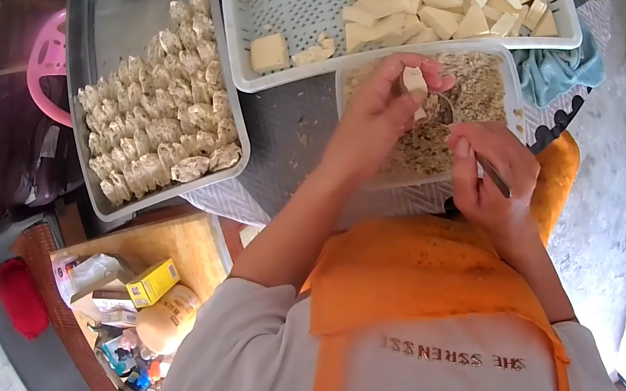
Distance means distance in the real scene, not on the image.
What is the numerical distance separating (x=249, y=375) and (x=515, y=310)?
18.7cm

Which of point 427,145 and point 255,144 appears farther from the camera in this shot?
point 255,144

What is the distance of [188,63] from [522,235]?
454 mm

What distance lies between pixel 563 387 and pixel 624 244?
1.397 metres

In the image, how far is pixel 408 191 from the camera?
1.326 ft

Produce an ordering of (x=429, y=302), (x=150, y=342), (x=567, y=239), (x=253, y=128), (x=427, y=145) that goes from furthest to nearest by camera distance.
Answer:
(x=567, y=239) > (x=150, y=342) > (x=253, y=128) > (x=427, y=145) > (x=429, y=302)

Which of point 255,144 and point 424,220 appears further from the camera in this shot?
point 255,144

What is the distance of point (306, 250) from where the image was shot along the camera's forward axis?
313 mm

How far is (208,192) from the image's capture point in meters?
0.457

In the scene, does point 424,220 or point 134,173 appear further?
point 134,173

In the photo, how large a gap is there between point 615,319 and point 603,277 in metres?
0.342

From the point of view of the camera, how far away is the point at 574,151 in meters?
0.435

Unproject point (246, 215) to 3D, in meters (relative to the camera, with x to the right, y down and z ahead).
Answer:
(-0.099, 0.029, 0.457)

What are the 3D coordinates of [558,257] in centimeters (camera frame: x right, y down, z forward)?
(100.4, 25.2, 98.8)

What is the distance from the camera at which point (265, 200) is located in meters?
0.443

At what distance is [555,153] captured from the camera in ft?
1.420

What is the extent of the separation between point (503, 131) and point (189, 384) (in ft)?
0.951

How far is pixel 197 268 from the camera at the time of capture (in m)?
0.656

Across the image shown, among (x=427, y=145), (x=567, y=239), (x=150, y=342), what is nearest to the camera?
(x=427, y=145)

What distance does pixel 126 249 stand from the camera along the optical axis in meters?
0.703

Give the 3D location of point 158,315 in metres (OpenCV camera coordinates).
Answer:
(-0.318, 0.230, 0.544)

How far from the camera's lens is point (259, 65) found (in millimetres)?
379

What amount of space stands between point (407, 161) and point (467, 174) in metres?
0.129
